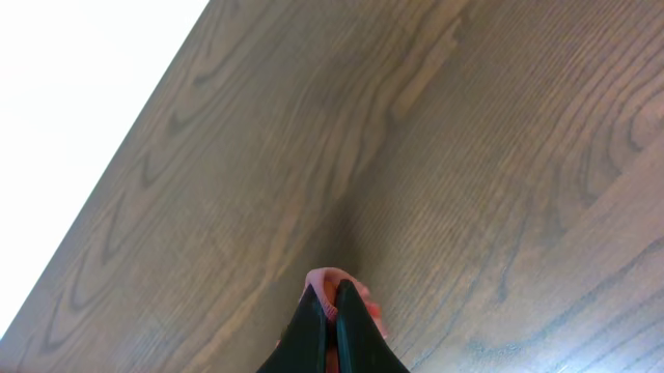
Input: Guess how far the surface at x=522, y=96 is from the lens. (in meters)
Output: about 0.307 meters
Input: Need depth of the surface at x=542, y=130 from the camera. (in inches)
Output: about 11.7 inches
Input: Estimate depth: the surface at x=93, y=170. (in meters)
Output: about 0.522 meters
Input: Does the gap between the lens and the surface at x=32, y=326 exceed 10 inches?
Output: yes
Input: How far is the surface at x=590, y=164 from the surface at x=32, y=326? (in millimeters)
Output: about 824 millimeters
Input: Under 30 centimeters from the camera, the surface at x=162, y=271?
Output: no
